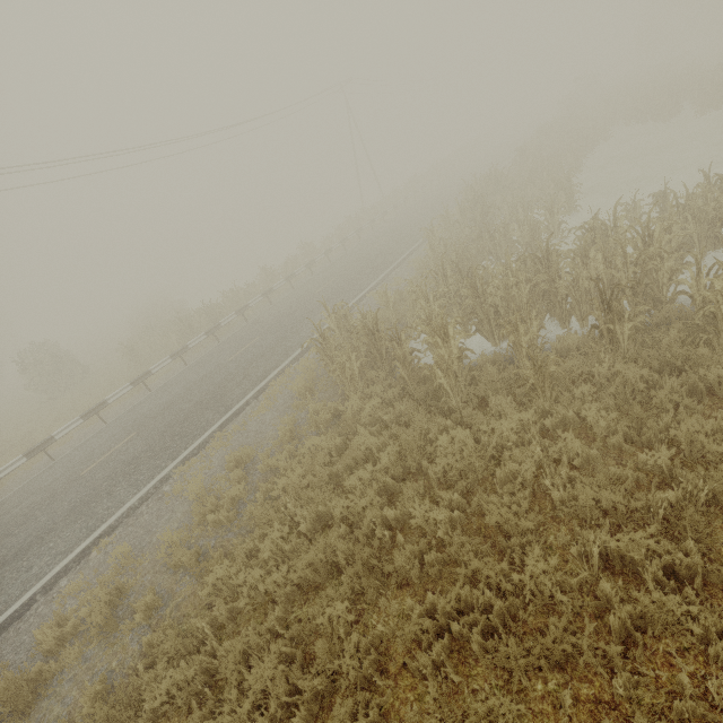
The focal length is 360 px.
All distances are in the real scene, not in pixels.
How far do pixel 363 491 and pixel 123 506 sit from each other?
6.22 m

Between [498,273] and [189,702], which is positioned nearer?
[189,702]

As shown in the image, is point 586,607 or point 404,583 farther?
point 404,583

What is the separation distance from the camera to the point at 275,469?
758 centimetres

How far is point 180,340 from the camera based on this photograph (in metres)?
19.6

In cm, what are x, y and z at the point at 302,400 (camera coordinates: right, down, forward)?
(-158, 104, 962)

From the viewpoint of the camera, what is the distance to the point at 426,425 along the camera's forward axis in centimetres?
613

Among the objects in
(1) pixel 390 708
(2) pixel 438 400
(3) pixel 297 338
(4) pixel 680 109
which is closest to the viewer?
(1) pixel 390 708

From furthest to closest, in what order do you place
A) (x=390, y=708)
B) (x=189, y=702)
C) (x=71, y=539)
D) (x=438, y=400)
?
1. (x=71, y=539)
2. (x=438, y=400)
3. (x=189, y=702)
4. (x=390, y=708)

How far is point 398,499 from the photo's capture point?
5836 mm

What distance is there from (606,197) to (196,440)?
1891 cm

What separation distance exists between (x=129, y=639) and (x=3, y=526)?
7.57 meters

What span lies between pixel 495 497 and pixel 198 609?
4.80 metres

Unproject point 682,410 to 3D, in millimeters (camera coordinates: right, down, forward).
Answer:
(4282, 655, 4816)

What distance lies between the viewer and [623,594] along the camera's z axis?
11.2ft

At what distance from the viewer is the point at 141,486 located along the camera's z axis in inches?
348

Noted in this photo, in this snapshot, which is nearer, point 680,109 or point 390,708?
point 390,708

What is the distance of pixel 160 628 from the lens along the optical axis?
17.0 feet

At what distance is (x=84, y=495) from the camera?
9484 mm

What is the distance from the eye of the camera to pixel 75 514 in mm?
8859

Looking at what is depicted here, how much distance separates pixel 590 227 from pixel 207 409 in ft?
37.6

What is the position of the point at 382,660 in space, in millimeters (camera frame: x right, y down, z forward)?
(227, 3251, 3934)
